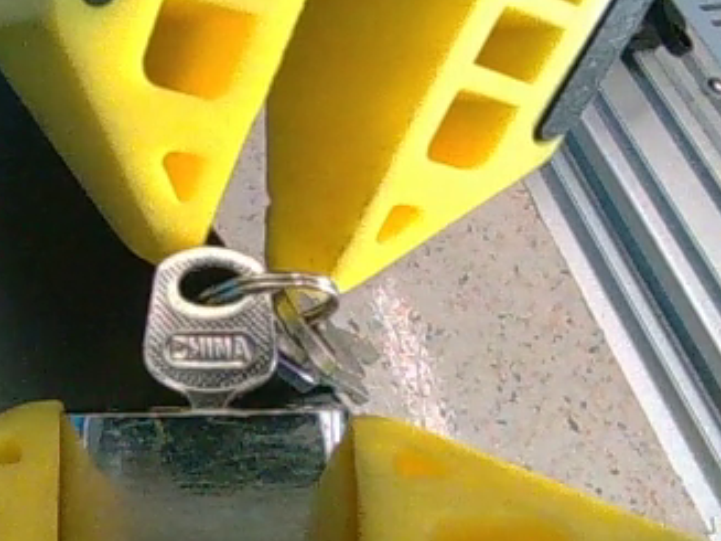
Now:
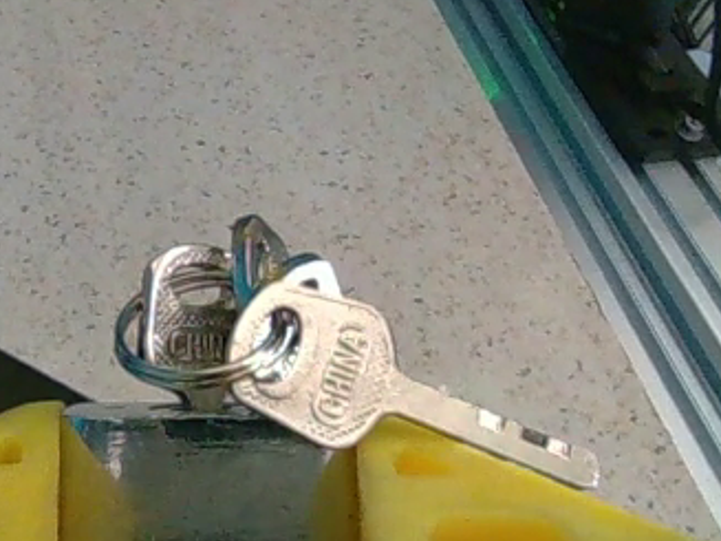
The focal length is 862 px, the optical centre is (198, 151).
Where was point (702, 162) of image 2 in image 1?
[640, 55]
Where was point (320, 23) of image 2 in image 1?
out of view
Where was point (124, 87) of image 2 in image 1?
hidden
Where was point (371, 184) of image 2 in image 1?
hidden
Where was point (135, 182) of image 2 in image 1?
hidden
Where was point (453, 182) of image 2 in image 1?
hidden
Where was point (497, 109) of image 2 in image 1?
hidden
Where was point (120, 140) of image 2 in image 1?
hidden
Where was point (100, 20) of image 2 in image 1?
out of view
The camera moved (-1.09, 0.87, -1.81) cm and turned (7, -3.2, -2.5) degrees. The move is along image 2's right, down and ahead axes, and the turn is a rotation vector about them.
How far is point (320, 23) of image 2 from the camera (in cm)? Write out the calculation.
Match in image 1: out of view, so can't triangulate
Estimated depth ≈ 46.1 cm
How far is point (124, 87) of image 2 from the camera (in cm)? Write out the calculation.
Match in image 1: hidden, so can't triangulate
Estimated depth ≈ 41.4 cm
